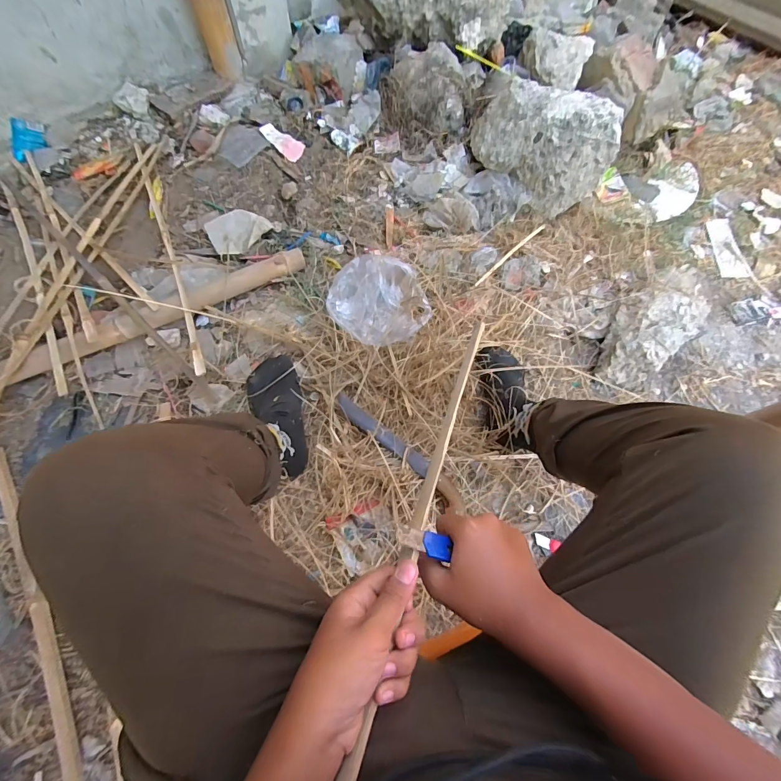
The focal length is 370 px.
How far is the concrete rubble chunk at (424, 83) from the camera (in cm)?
106.0
